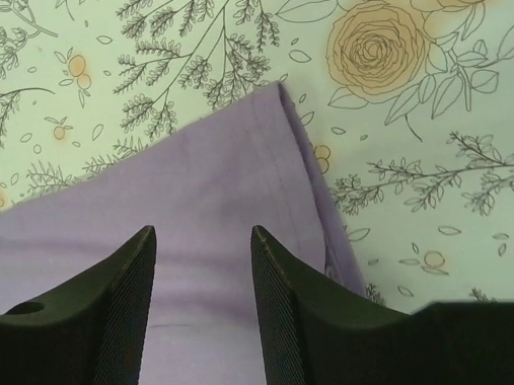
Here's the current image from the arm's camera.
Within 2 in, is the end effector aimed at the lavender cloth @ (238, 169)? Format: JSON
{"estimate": true}

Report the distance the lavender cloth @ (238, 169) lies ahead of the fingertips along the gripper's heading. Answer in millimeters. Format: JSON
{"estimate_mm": 51}

